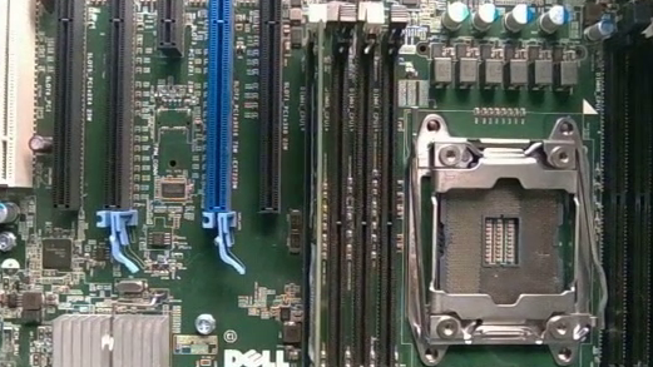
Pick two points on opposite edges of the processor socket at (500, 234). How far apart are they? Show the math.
Real size ≈ 8.3 cm
Endpoints: (500, 140), (500, 343)
Apparent size = 343 - 140 = 203 px
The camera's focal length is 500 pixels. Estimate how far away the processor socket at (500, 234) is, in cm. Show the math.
Distance from the camera = focal length · real size / apparent size = 500 · 8.3 / 203 = 20.4 cm
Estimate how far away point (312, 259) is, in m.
0.199
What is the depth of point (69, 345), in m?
0.192
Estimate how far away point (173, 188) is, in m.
0.204
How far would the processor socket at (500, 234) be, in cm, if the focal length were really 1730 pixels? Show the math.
Distance from the camera = focal length · real size / apparent size = 1730 · 8.3 / 203 = 70.7 cm
